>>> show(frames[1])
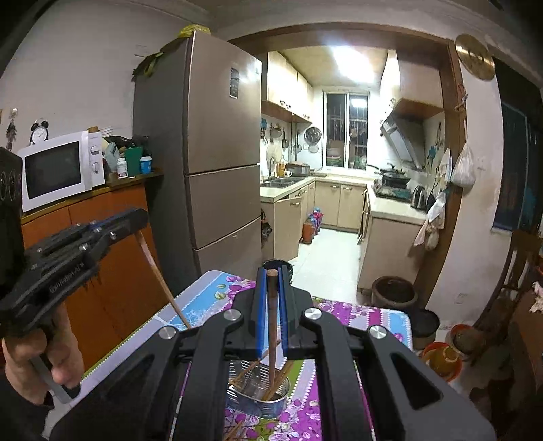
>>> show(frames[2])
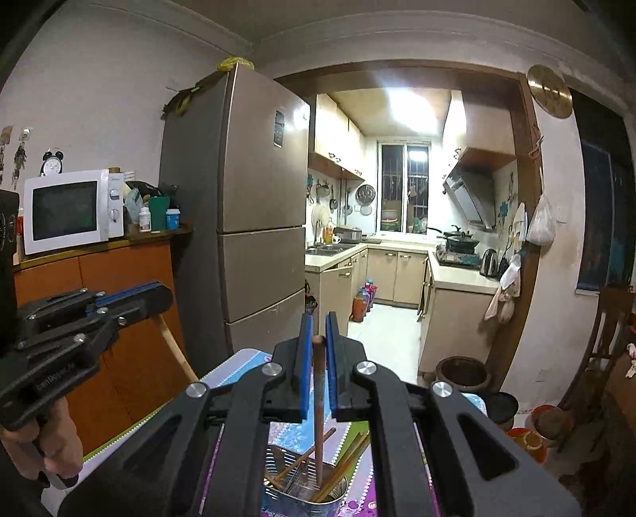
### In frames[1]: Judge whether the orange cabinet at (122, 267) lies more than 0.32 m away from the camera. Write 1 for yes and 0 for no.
1

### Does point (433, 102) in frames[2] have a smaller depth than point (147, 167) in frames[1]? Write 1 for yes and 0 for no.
0

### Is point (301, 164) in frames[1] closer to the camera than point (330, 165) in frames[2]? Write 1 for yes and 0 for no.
0

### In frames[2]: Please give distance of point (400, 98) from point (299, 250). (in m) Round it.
~1.9 m

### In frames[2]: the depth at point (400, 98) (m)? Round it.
~1.9 m

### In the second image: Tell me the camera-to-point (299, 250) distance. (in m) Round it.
~1.3 m

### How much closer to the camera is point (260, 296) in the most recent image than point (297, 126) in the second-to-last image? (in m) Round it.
2.2 m

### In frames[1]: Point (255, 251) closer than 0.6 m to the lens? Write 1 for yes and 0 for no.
0

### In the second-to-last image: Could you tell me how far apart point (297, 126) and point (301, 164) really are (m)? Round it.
~0.8 m

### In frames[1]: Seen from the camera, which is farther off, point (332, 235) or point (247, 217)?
point (332, 235)

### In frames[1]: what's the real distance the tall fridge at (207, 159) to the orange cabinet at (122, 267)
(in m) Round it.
~0.7 m

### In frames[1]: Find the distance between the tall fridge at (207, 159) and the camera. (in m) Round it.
~0.9 m

